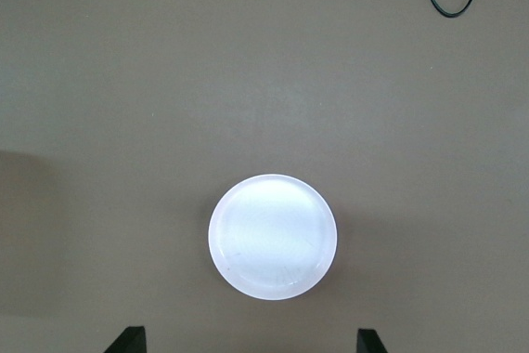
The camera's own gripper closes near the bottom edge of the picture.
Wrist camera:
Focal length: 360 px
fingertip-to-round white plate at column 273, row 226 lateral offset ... 0.6 centimeters right
